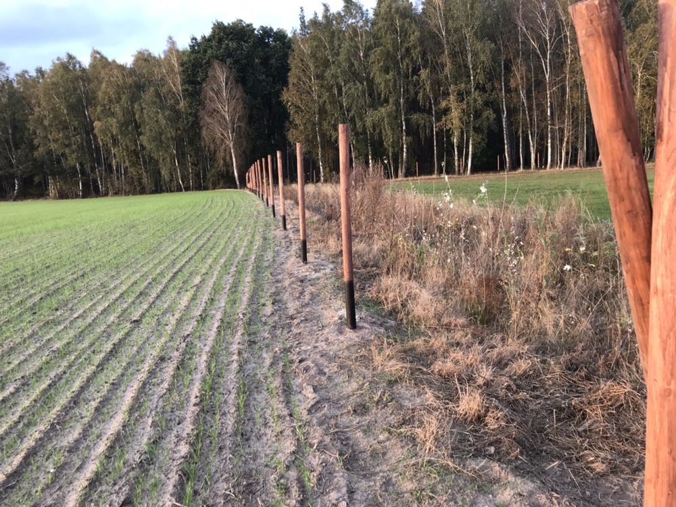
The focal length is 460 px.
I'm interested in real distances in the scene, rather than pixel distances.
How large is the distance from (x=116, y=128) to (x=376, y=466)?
45179mm

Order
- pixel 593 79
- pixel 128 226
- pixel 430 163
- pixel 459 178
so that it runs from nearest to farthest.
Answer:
pixel 593 79, pixel 128 226, pixel 459 178, pixel 430 163

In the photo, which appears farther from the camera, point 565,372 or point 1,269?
point 1,269

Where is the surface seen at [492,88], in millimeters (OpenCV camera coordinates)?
(10575, -11315, 31328)

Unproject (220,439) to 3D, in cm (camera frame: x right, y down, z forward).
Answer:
(-61, 97, 238)

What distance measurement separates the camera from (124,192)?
44844 mm

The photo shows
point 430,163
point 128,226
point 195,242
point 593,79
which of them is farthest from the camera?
point 430,163

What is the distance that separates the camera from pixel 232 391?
2.87 m

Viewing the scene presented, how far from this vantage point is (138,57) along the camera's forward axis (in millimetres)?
45938

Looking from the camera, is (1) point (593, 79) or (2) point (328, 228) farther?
(2) point (328, 228)

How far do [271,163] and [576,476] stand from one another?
414 inches

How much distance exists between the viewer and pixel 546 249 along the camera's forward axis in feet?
15.5

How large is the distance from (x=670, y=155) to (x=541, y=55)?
107ft

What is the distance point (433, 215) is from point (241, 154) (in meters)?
35.0

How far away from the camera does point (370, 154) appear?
32.7 meters

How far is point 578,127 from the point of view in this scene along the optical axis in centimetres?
3009

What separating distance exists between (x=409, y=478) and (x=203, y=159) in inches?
1768

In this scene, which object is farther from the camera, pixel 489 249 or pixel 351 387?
pixel 489 249

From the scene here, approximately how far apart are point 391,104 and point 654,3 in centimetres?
1551

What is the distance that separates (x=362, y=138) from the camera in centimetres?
3312

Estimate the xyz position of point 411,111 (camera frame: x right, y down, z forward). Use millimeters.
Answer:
(5339, -10310, 33312)

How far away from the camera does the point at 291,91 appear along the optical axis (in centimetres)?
3541

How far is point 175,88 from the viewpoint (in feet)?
138
